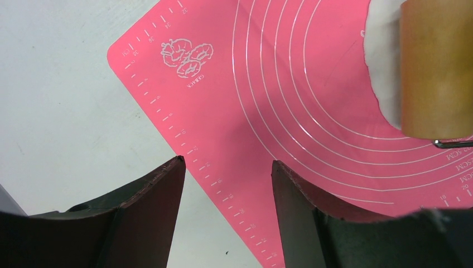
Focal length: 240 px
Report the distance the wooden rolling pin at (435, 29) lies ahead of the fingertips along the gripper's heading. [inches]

2.6 in.

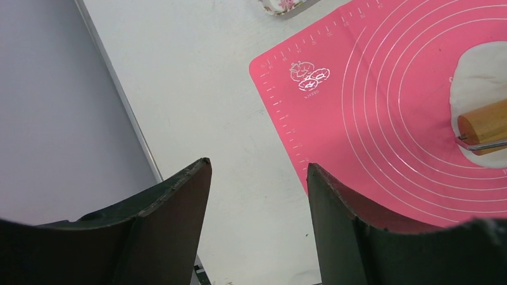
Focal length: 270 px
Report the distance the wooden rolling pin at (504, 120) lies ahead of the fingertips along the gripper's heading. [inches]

3.2 in.

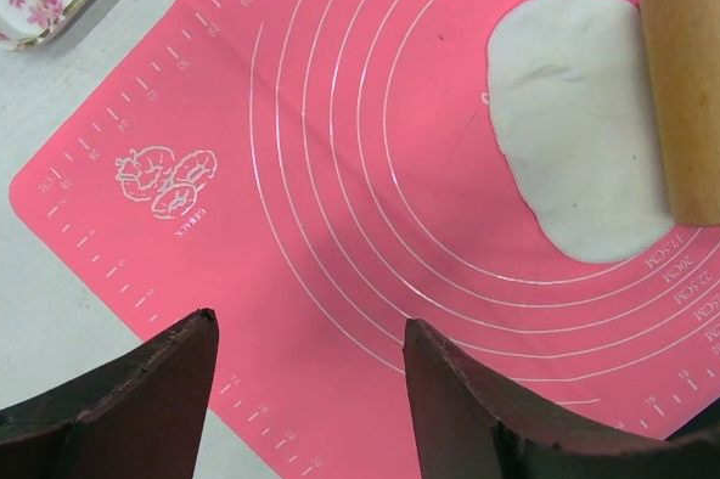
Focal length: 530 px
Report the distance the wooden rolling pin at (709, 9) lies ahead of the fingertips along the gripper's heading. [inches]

4.3 in.

